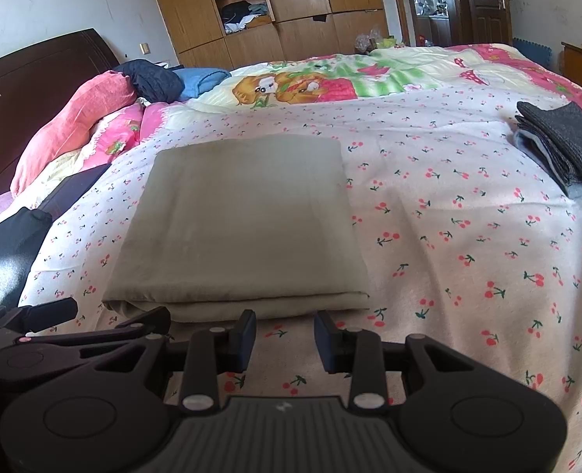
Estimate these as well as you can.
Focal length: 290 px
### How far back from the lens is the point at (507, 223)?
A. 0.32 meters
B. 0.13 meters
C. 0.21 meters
C. 0.21 meters

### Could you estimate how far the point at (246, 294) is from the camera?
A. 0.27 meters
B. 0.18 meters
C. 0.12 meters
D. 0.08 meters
B. 0.18 meters

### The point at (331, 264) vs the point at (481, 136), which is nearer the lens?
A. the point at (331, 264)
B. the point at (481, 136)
A. the point at (331, 264)

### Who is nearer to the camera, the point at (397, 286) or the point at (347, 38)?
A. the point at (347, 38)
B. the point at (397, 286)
B. the point at (397, 286)

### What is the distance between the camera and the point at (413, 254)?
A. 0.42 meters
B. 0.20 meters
B. 0.20 meters

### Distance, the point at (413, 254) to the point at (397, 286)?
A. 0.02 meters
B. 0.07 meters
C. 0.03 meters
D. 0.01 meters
C. 0.03 meters

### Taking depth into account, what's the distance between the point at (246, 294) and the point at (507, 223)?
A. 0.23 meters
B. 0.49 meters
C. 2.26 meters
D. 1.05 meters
A. 0.23 meters

